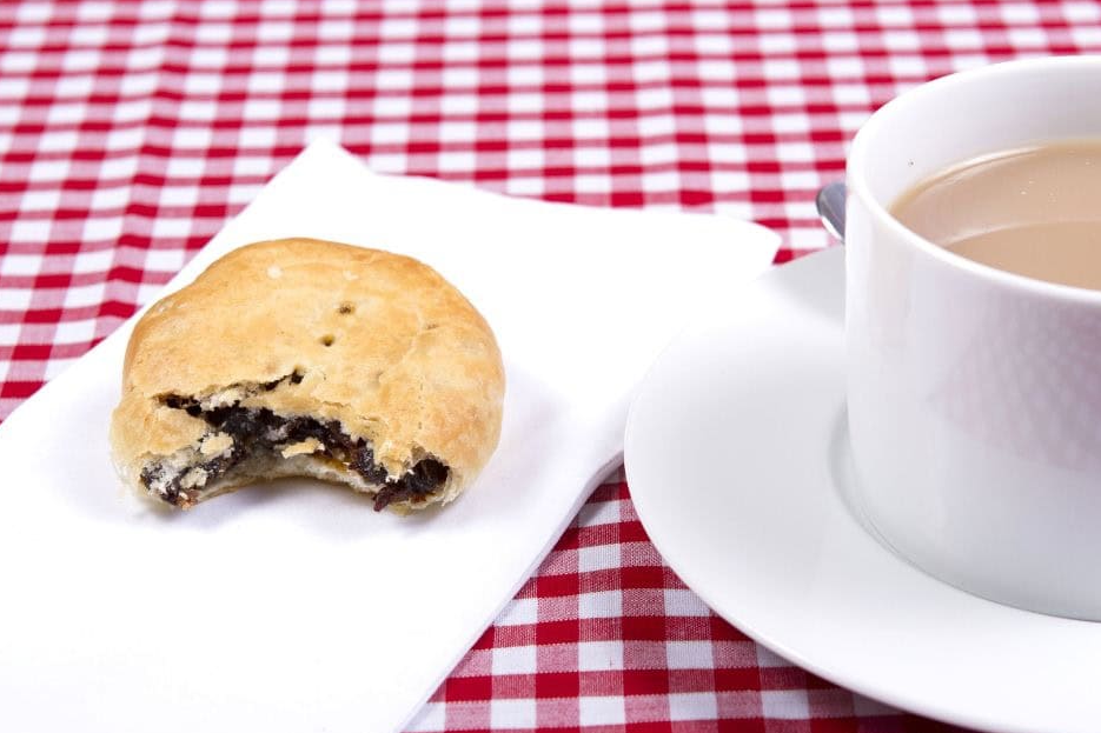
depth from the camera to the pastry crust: 41.0 centimetres
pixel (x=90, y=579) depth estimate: 39.5 centimetres
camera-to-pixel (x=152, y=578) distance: 39.5 centimetres
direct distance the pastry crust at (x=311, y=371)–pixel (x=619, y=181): 15.1 centimetres
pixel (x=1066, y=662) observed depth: 35.1 centimetres
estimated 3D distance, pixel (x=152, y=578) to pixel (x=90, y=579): 1.1 centimetres
